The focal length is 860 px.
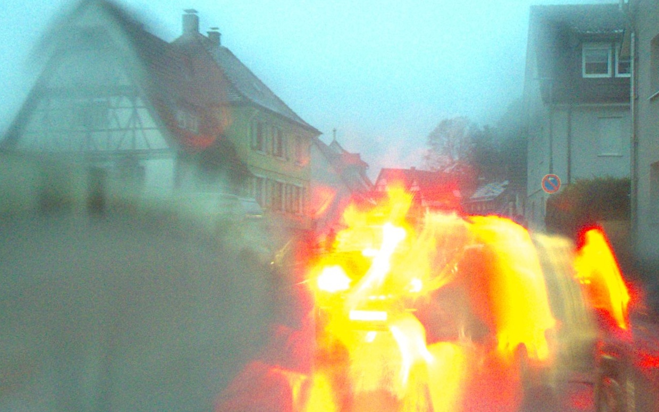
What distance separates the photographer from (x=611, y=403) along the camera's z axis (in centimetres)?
561

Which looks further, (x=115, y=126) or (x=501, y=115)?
(x=115, y=126)

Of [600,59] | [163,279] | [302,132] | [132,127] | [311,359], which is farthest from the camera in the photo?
[302,132]

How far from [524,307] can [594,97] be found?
2074 cm

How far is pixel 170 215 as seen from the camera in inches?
1161

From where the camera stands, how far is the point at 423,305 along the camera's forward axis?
38.4 ft

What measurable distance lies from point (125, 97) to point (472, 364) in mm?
27873

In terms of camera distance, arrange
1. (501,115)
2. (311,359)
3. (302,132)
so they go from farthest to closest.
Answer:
(302,132), (501,115), (311,359)

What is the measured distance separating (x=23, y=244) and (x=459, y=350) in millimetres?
17655

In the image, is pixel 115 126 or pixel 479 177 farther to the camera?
pixel 115 126

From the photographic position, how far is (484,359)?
11318 mm

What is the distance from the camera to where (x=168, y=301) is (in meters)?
20.6

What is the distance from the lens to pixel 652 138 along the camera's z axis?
64.7 feet

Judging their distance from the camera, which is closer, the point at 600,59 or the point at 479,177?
the point at 479,177

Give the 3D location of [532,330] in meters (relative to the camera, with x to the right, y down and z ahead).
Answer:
(3.11, 1.81, 12.99)

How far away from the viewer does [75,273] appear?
29.4 meters

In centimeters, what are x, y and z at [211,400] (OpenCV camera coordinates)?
(-115, 181, 833)

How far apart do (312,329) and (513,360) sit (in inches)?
131

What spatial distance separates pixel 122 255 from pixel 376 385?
19.8m

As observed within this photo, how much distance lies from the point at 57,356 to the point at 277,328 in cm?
287

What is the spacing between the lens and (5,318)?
52.0 feet

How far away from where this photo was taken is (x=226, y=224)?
29.3 meters

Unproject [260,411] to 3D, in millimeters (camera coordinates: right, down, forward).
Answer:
(-637, 1802, 7855)
